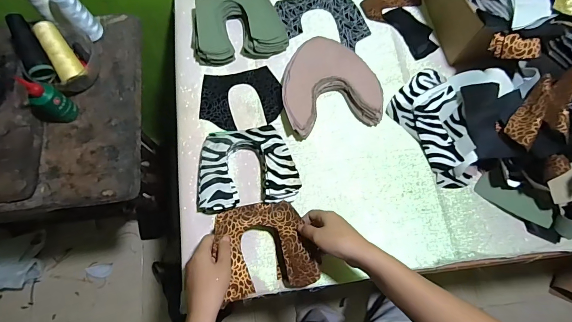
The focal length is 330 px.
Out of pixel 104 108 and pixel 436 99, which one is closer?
pixel 436 99

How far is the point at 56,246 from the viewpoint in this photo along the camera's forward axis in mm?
1179

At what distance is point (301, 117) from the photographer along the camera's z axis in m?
0.566

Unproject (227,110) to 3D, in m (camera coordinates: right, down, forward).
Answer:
(-0.107, -0.093, 0.605)

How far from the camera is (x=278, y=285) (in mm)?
518

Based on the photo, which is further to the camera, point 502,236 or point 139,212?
point 139,212

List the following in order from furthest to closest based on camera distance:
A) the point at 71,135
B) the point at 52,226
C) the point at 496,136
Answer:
1. the point at 52,226
2. the point at 71,135
3. the point at 496,136

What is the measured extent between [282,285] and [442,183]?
0.315m

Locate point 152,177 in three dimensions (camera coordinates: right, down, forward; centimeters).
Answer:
(-47.5, 6.0, 116.6)

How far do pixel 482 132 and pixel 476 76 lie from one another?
0.096 metres

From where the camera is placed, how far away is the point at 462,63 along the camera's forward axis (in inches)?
23.11

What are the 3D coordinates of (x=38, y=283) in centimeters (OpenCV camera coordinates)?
(-89.2, 44.2, 118.2)

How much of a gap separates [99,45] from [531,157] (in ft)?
2.570

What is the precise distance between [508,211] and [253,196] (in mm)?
422

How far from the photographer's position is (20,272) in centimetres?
111.2

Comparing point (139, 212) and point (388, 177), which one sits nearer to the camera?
point (388, 177)

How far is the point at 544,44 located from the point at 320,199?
41.3 cm

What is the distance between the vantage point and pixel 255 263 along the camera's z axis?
0.533 metres

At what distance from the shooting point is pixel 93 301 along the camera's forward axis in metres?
1.168

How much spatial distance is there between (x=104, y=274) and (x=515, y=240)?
125.2 cm

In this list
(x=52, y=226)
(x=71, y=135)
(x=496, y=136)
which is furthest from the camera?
(x=52, y=226)

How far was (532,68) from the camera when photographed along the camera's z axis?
1.696 feet

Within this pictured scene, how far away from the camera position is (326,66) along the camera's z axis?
23.49 inches
